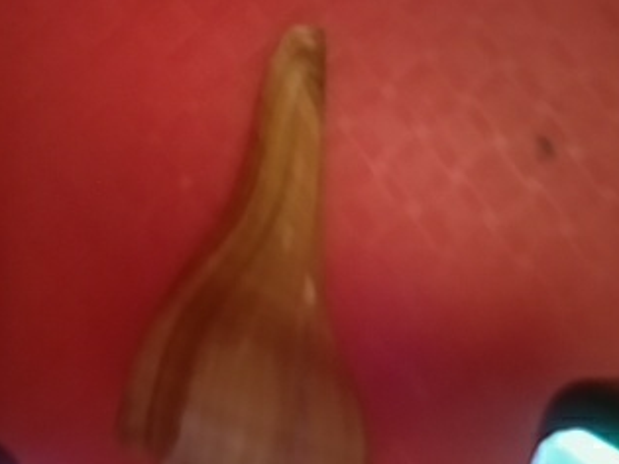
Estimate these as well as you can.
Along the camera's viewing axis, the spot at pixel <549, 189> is 4.1 inches out.
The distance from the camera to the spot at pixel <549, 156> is 4.0 inches.
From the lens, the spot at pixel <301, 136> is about 3.7 inches away.
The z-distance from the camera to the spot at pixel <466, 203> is 4.0 inches.
